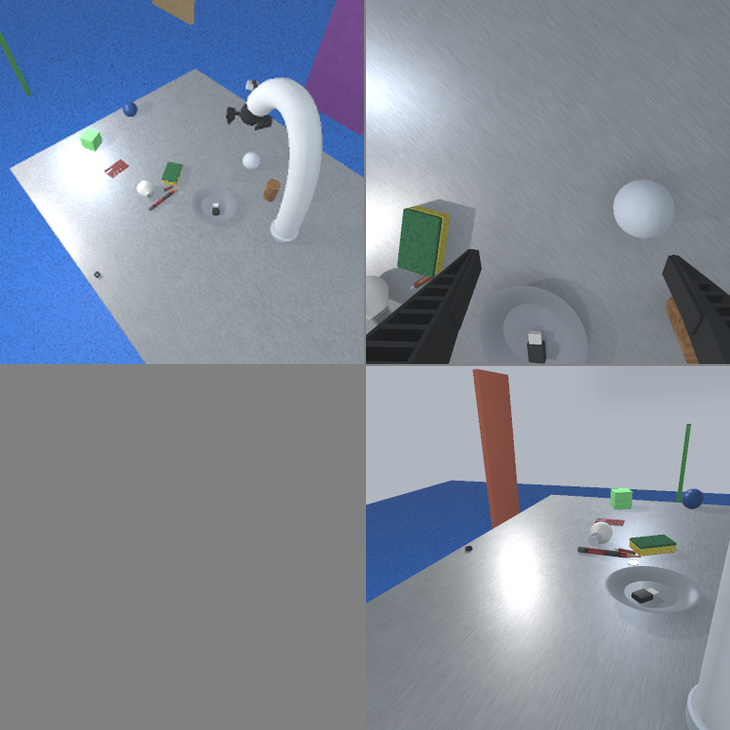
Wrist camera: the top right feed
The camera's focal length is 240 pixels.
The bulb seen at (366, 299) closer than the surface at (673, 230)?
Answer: nope
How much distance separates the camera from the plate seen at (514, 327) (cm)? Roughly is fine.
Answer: 36 centimetres
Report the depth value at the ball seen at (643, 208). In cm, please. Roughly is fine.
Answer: 24 centimetres
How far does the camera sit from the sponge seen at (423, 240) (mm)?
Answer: 353 millimetres
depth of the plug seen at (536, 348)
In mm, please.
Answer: 342 millimetres
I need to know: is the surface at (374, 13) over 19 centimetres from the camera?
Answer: yep
